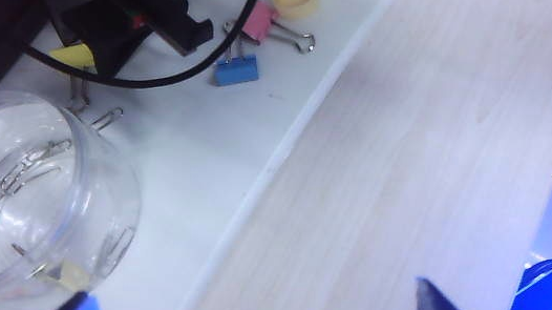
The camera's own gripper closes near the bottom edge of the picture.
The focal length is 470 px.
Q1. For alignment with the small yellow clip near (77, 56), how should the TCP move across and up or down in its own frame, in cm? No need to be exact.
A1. 13 cm left / 4 cm down.

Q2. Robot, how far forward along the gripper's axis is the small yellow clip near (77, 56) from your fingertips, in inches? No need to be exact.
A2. 8 in.

